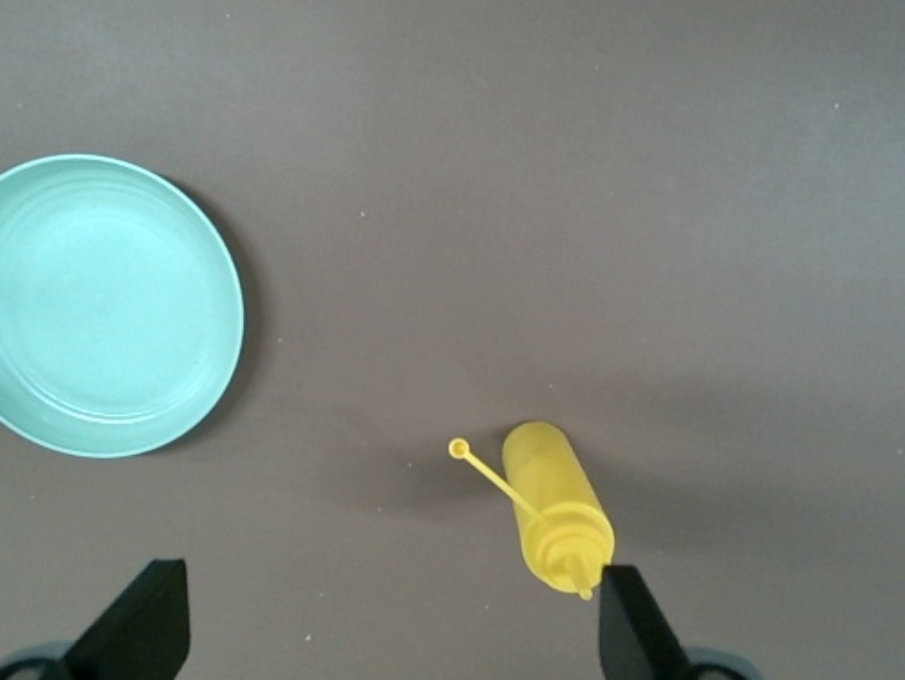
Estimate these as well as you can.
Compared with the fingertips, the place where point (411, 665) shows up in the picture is lower.
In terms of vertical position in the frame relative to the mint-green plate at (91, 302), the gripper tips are further down.
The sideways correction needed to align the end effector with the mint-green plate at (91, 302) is 225 millimeters to the left.
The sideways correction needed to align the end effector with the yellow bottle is 70 millimeters to the right.
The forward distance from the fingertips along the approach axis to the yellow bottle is 171 millimeters.
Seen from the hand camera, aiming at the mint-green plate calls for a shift up.
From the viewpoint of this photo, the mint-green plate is 471 millimeters away.
